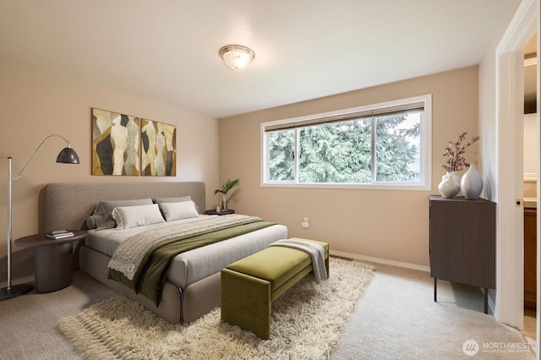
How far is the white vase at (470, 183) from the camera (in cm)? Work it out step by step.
Opposite edges: (471, 163), (471, 199)
Physical size ≈ 34.8 cm
Size in pixels = 199 - 163 = 36 px
Focal length ≈ 230 px
Depth = focal length * physical size / size in pixels = 230 * 34.8 / 36 = 222.3 cm
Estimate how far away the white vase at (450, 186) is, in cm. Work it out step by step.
Opposite edges: (448, 172), (448, 198)
Physical size ≈ 27.8 cm
Size in pixels = 198 - 172 = 26 px
Depth = focal length * physical size / size in pixels = 230 * 27.8 / 26 = 245.9 cm
